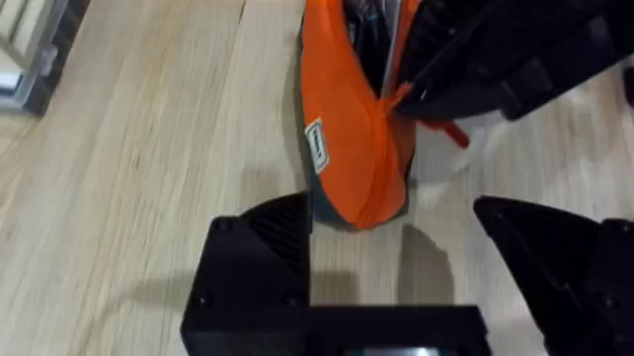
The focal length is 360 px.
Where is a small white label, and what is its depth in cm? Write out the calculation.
Location: (313, 133)
Edge pixels: (312, 123), (321, 170)
Span in pixels = sqrt((321 - 312)**2 + (170 - 123)**2) = 48 px
Actual span ~ 3.4 cm
Distance = focal length * actual span / span in pixels = 360 * 3.4 / 48 = 25.5 cm
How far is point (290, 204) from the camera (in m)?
0.177
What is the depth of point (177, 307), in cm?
27.1
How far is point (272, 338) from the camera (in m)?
0.108
